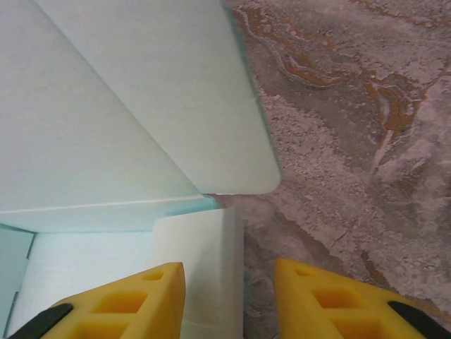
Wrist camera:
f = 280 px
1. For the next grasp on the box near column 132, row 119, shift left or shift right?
Going by the photo, left.
